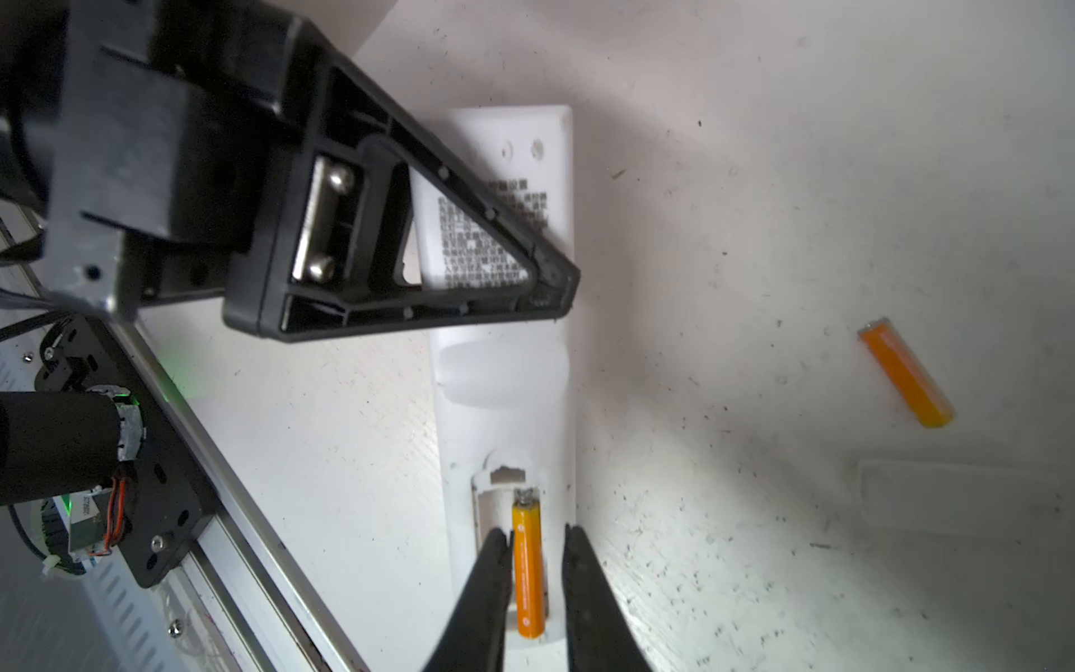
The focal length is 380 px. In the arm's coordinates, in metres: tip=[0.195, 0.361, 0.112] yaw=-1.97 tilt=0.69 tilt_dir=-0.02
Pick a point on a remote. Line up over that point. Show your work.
Remote: at (506, 385)
Where the gripper would land: (564, 503)
Offset right in the picture ≈ -0.014 m
Offset up in the picture ≈ 0.039 m
Picture right, in the arm's axes = (cos(yaw), sin(yaw)) = (cos(-1.97), sin(-1.97)) = (-0.389, -0.921)
Picture up, in the arm's axes = (-sin(yaw), cos(yaw)) = (0.921, -0.389)
Move = offset right × picture right + offset up × picture up = -0.014 × (-0.389, -0.921) + 0.039 × (0.921, -0.389) = (0.041, -0.002) m
Target = tip + move = (0.195, 0.361) + (0.041, -0.002) = (0.236, 0.359) m
Distance to move = √(0.041² + (-0.002)²) = 0.041 m
Already lined up (within 0.02 m)? 0.041 ≥ 0.02, so no
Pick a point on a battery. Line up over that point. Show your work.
Battery: at (528, 571)
Where the gripper would land: (564, 503)
Offset right in the picture ≈ -0.011 m
Offset up in the picture ≈ -0.019 m
Picture right, in the arm's axes = (cos(yaw), sin(yaw)) = (cos(-1.97), sin(-1.97)) = (-0.389, -0.921)
Picture up, in the arm's axes = (-sin(yaw), cos(yaw)) = (0.921, -0.389)
Move = offset right × picture right + offset up × picture up = -0.011 × (-0.389, -0.921) + (-0.019) × (0.921, -0.389) = (-0.013, 0.018) m
Target = tip + move = (0.195, 0.361) + (-0.013, 0.018) = (0.182, 0.379) m
Distance to move = √((-0.013)² + 0.018²) = 0.022 m
Already lined up (within 0.02 m)? 0.022 ≥ 0.02, so no
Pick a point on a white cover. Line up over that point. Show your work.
White cover: at (953, 488)
Where the gripper would land: (564, 503)
Offset right in the picture ≈ 0.147 m
Offset up in the picture ≈ 0.000 m
Picture right, in the arm's axes = (cos(yaw), sin(yaw)) = (cos(-1.97), sin(-1.97)) = (-0.389, -0.921)
Picture up, in the arm's axes = (-sin(yaw), cos(yaw)) = (0.921, -0.389)
Move = offset right × picture right + offset up × picture up = 0.147 × (-0.389, -0.921) + 0.000 × (0.921, -0.389) = (-0.057, -0.135) m
Target = tip + move = (0.195, 0.361) + (-0.057, -0.135) = (0.138, 0.226) m
Distance to move = √((-0.057)² + (-0.135)²) = 0.147 m
Already lined up (within 0.02 m)? 0.147 ≥ 0.02, so no
